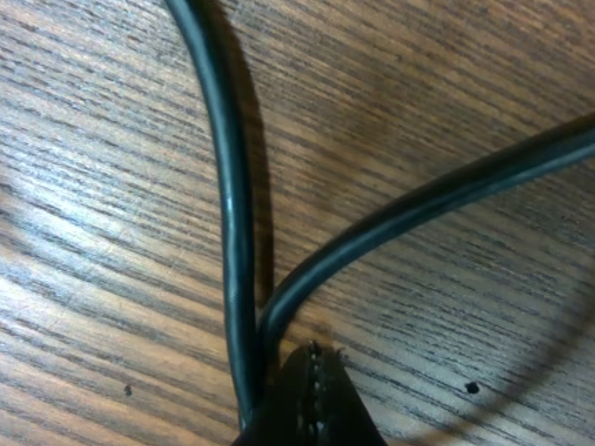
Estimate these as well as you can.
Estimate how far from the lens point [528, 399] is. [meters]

0.100

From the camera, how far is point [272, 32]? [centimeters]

7.3

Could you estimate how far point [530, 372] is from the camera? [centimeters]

9.7

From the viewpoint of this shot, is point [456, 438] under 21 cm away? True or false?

True

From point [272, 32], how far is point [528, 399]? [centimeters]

9.6

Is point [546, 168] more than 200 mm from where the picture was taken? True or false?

False

